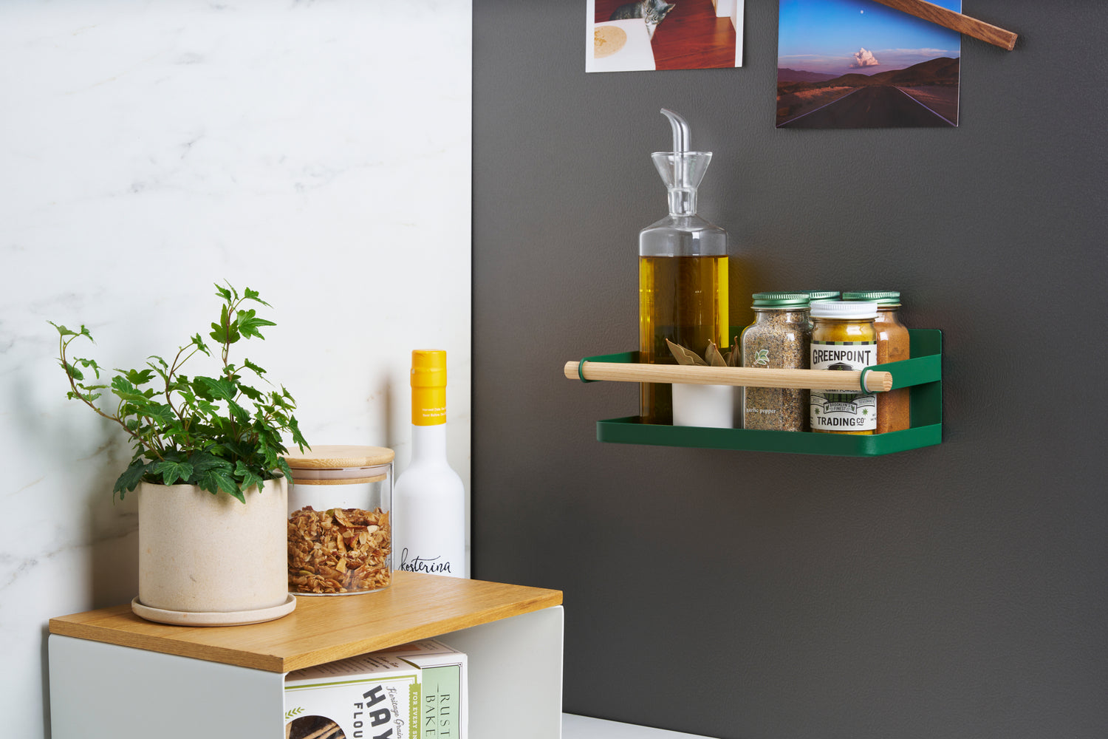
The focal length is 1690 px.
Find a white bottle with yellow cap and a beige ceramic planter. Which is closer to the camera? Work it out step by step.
White bottle with yellow cap: at (428, 479), depth ~ 147.8 cm
Beige ceramic planter: at (213, 555), depth ~ 120.1 cm
Compare the depths: 120.1 < 147.8
Closer: beige ceramic planter
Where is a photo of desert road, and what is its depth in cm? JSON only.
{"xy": [872, 99], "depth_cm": 141.0}
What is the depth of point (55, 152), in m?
1.225
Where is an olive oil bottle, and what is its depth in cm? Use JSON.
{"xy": [680, 273], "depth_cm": 142.7}
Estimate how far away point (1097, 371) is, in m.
1.332
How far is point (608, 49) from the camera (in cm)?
153.2
